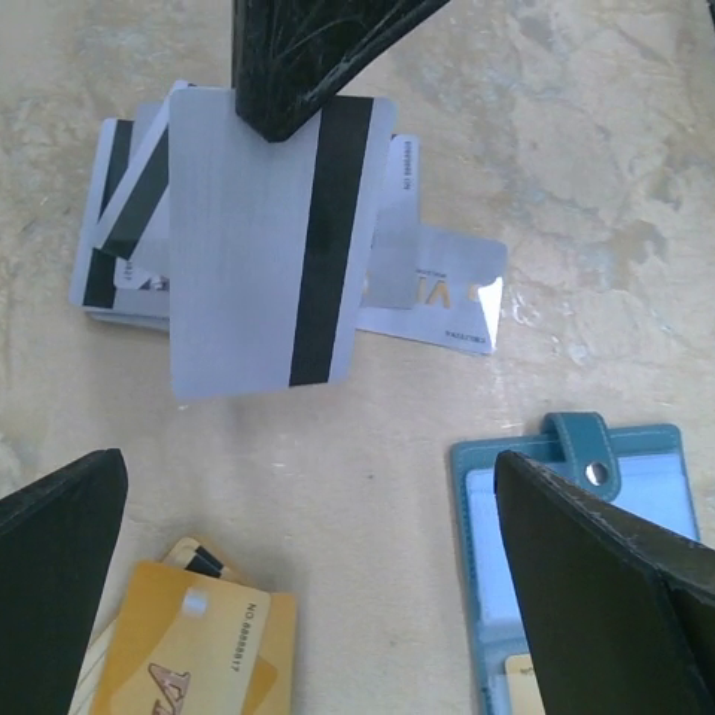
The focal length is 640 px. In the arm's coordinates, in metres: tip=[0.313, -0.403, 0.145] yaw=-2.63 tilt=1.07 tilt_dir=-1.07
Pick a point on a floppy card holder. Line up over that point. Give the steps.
Floppy card holder: pixel (621, 462)
Spot straight below the gripper: (314, 488)
Gap right in the image ~ 0.133 m
Gap up in the image ~ 0.012 m
Image right, in the arm's axes = (cos(yaw), sin(yaw)) = (cos(-2.63), sin(-2.63)) = (-0.872, -0.490)
Image up, in the arm's axes = (-sin(yaw), cos(yaw)) = (0.490, -0.872)
Move = gap right * image right + gap up * image up = 0.133 * (-0.872, -0.490) + 0.012 * (0.490, -0.872) = (-0.110, -0.076) m
New position = tip + move = (0.313, -0.403) + (-0.110, -0.076) = (0.203, -0.479) m
Distance to move = sqrt((-0.110)**2 + (-0.076)**2) = 0.134 m
Lined up before moving (within 0.02 m)? 0.134 >= 0.02, so no
